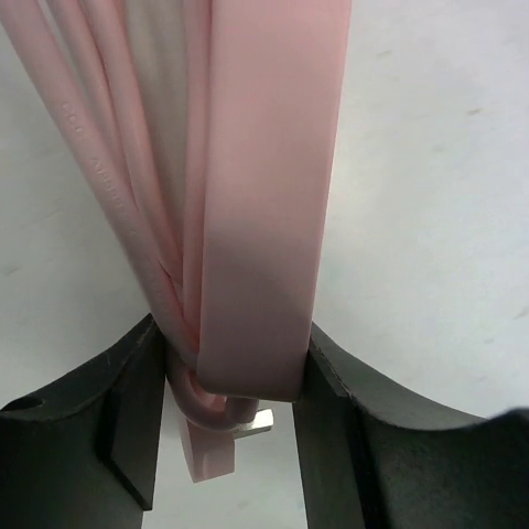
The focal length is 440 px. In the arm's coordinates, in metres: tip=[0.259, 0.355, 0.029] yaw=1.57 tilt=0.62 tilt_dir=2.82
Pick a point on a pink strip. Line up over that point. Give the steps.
Pink strip: at (279, 50)
Where the gripper would land: (228, 323)
Offset right in the picture: about 0.003 m
Offset up in the picture: about 0.079 m
Picture right, in the arm's axes = (cos(yaw), sin(yaw)) = (cos(1.57), sin(1.57)) = (0.001, 1.000)
Picture up, in the arm's axes = (-sin(yaw), cos(yaw)) = (-1.000, 0.001)
Move = offset right * picture right + offset up * picture up = 0.003 * (0.001, 1.000) + 0.079 * (-1.000, 0.001) = (-0.079, 0.003) m
Goal = tip + move = (0.259, 0.355) + (-0.079, 0.003) = (0.180, 0.358) m
Length of the move = sqrt((-0.079)^2 + 0.003^2) = 0.079 m
Lined up to begin with (within 0.02 m)? 0.079 >= 0.02, so no
